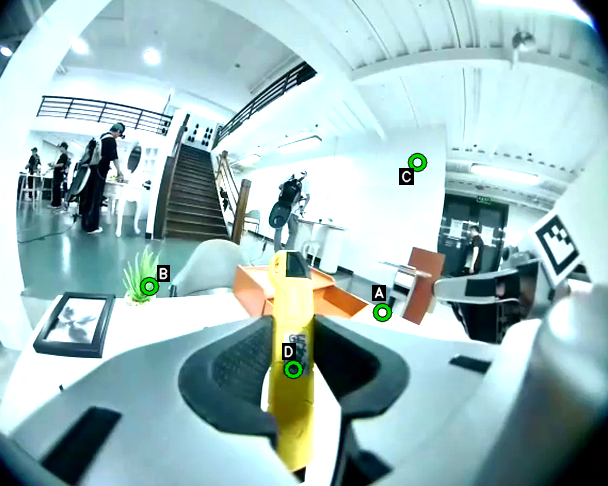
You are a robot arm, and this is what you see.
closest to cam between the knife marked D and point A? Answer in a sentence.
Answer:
The knife marked D sits closer.
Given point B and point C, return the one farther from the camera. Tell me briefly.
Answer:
Point C.
